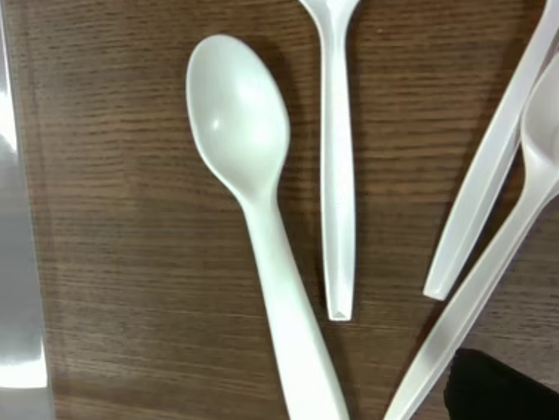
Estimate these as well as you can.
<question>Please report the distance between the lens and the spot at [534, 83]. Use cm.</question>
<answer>15.5 cm.</answer>
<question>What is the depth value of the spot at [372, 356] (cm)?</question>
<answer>18.8 cm.</answer>
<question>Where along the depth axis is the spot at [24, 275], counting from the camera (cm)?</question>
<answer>19.5 cm.</answer>
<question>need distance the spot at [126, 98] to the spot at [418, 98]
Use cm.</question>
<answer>10.3 cm.</answer>
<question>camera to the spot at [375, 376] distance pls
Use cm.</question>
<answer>19.0 cm.</answer>
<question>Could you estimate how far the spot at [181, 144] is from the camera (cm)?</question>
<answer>17.6 cm.</answer>
